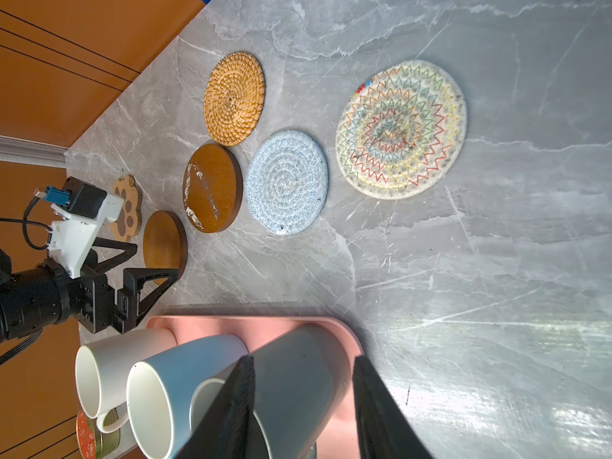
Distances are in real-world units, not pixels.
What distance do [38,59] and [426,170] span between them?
624 millimetres

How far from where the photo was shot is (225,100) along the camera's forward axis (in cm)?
32.4

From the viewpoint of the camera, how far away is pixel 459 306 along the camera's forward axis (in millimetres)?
197

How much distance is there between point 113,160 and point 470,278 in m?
0.618

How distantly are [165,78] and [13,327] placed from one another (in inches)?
13.90

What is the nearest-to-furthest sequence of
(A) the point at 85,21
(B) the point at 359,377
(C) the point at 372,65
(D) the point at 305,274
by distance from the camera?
1. (B) the point at 359,377
2. (C) the point at 372,65
3. (D) the point at 305,274
4. (A) the point at 85,21

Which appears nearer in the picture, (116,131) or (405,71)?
(405,71)

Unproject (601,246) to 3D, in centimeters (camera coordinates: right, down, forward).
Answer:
(18.0, 0.9, 15.5)

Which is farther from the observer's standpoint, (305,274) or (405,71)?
(305,274)

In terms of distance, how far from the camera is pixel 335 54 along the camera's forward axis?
0.245 m

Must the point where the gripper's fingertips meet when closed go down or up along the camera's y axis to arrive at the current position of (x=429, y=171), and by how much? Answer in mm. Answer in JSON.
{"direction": "up", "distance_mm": 90}

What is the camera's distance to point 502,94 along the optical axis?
17.7 cm

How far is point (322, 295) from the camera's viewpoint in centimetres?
26.2

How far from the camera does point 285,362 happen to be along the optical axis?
0.657 feet

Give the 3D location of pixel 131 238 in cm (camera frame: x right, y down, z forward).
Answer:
(-31.9, 1.5, 47.5)

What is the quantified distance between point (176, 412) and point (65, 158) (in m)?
0.731

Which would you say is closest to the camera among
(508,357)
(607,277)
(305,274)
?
(607,277)

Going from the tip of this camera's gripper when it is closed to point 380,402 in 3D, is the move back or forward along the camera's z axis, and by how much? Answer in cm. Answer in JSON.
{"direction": "back", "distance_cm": 2.5}

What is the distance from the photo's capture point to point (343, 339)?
0.245 meters

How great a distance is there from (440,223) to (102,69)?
23.87 inches

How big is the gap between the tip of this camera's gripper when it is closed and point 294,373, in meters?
0.113

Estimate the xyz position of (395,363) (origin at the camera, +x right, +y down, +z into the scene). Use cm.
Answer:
(7.8, 10.9, 22.5)

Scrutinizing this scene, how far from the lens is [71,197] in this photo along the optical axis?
0.862ft

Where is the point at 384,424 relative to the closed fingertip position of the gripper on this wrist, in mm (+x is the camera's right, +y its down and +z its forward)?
(20, -3, -31)

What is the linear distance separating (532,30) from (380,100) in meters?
0.104

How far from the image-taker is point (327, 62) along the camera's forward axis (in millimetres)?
249

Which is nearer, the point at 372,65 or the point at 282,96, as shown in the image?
the point at 372,65
